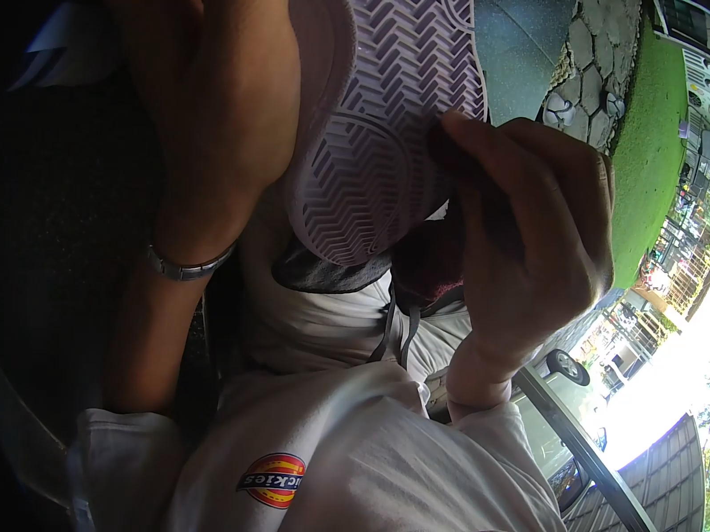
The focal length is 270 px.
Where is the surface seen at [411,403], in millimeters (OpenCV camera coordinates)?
(70, 180, 319)

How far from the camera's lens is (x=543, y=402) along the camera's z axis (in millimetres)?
954

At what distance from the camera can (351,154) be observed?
10.2 cm

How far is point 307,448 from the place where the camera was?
6.55 inches

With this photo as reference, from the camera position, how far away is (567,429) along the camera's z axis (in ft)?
2.806

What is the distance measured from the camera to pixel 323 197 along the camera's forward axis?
113 mm

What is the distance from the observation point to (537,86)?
364 mm

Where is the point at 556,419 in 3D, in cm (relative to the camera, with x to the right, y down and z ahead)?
(96.8, 76.0, 90.8)

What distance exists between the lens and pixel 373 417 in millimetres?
250

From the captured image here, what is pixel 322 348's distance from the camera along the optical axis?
33.0 centimetres

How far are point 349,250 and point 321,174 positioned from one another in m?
0.062

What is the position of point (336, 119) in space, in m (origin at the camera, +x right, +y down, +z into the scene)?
(-0.008, -0.051, 0.086)

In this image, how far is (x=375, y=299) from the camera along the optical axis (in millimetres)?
329

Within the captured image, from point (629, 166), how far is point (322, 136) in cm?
178.1
